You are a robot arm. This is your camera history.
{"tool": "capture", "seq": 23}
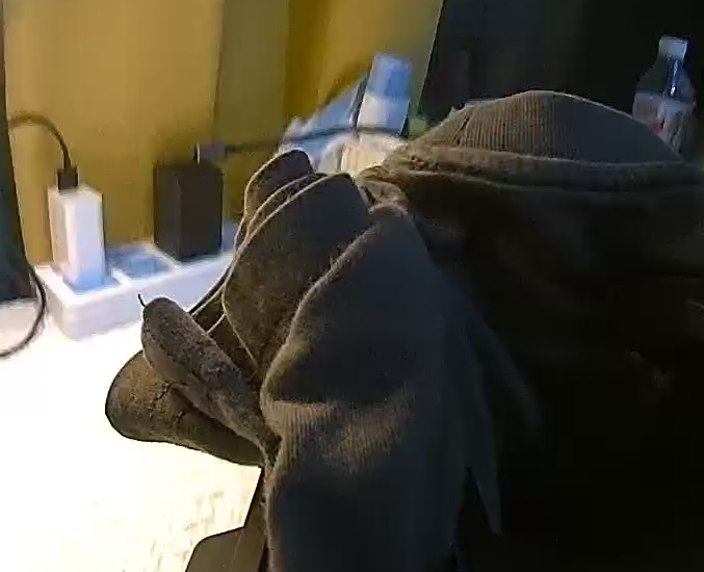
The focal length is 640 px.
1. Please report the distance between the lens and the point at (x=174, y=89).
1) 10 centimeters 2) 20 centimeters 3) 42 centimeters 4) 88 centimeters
3)
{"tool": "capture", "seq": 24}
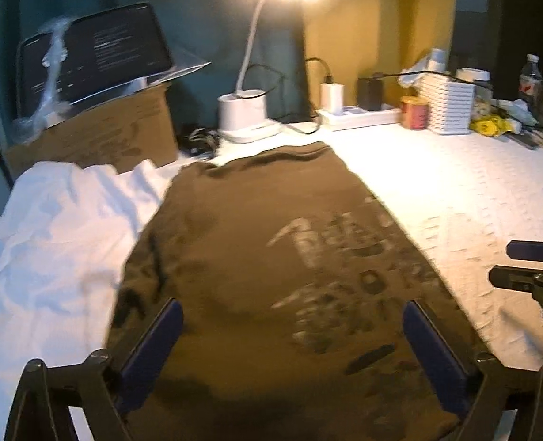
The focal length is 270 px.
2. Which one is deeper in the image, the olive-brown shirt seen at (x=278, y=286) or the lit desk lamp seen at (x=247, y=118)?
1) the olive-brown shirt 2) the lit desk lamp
2)
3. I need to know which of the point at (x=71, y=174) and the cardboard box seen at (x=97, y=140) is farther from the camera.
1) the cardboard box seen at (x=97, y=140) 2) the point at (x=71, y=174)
1)
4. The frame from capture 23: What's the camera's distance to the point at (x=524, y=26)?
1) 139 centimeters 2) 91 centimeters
2)
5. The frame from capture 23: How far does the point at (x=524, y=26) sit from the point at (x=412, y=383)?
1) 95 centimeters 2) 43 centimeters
1)
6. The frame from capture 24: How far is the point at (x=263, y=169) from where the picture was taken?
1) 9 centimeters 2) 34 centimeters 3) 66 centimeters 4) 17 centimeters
2)
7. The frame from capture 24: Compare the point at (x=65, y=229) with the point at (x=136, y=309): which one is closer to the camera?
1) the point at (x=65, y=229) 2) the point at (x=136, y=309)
2)
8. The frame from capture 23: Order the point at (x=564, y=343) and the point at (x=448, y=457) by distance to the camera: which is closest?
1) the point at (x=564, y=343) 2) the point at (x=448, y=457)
2)
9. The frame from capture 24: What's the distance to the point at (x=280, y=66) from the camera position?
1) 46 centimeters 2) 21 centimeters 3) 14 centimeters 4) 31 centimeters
1)
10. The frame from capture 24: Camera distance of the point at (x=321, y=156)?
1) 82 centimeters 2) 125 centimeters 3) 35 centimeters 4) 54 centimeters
3)
